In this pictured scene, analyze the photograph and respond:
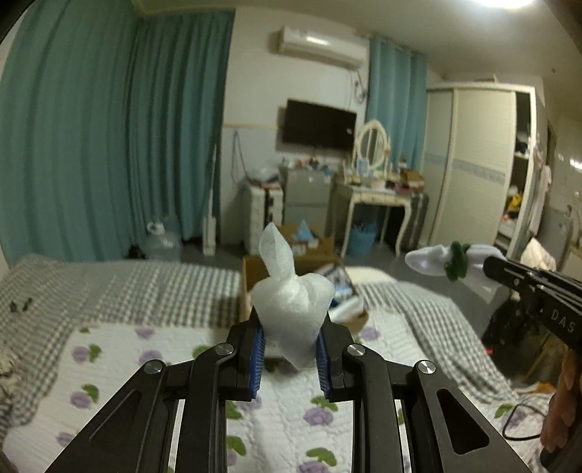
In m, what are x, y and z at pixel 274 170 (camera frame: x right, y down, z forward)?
(-0.131, -0.543, 1.873)

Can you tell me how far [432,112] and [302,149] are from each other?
168.0 cm

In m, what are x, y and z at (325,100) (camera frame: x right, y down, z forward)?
(0.335, -1.316, 1.986)

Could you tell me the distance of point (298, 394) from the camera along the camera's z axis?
1.106ft

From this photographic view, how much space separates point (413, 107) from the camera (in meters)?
2.137

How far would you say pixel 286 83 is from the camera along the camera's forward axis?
6.044 feet

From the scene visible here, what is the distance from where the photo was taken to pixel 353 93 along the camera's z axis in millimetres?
2021

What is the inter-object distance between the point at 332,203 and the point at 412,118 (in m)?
1.431

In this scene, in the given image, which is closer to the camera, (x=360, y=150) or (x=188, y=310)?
(x=188, y=310)

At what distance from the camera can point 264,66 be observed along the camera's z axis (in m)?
1.734

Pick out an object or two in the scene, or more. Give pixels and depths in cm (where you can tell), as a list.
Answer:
- white floral quilt (111, 355): 29.3 cm
- grey checked blanket (145, 291): 47.1 cm
- black cable (523, 438)

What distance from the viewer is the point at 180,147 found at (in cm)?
183.0

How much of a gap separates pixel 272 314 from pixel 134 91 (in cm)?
232.9

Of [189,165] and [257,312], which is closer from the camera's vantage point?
[257,312]

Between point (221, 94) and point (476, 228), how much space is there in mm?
2665

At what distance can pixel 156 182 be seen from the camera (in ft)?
6.205

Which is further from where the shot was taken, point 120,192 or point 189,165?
point 189,165

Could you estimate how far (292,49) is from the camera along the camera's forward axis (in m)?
1.633
